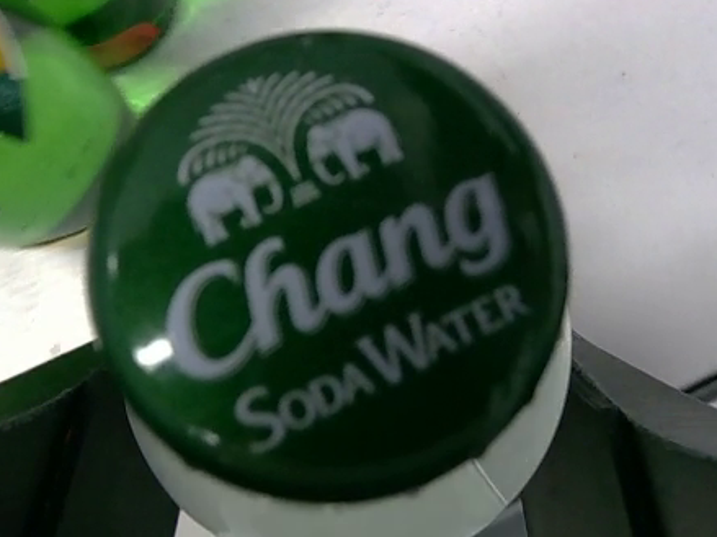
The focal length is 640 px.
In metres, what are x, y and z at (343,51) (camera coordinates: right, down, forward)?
(-0.002, -0.027, 0.078)

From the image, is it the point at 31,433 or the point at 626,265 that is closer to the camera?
the point at 31,433

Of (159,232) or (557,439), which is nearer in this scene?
(159,232)

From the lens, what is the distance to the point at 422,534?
0.079 m

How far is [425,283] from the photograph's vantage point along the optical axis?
0.229 feet

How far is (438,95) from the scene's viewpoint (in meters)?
0.075

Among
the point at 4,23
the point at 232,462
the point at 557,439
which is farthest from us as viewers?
the point at 4,23

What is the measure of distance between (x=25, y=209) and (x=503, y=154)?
15.0 centimetres

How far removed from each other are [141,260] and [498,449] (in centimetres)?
4.7

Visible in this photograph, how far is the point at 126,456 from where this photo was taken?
0.097m

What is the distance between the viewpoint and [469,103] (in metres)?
0.076

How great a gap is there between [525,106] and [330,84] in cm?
19.4

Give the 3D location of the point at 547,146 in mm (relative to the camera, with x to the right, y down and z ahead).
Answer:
(75, -49, 249)

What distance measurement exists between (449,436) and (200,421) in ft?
0.088

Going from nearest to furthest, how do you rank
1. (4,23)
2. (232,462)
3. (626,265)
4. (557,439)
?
(232,462)
(557,439)
(4,23)
(626,265)

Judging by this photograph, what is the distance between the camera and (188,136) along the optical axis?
2.99 inches

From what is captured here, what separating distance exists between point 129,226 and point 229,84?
0.82 inches

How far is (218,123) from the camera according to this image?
7.5cm

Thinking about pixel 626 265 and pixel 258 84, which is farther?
pixel 626 265

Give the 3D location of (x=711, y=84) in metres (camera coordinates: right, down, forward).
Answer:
(0.145, -0.076, 0.251)

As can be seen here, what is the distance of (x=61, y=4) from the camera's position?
19.4 cm

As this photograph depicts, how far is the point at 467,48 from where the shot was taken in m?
0.253

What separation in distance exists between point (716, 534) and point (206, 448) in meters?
0.050
